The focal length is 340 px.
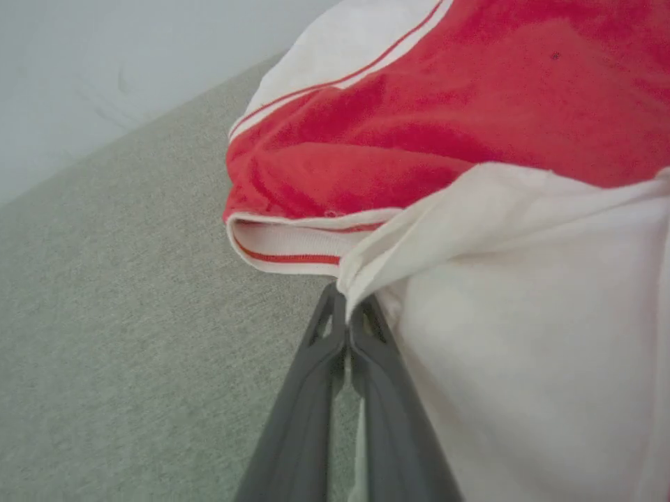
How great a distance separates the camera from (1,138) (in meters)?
0.297

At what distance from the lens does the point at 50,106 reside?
0.957 feet

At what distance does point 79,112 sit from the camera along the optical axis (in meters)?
0.301

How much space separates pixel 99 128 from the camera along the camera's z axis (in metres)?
0.314

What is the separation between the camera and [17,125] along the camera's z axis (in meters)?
0.294
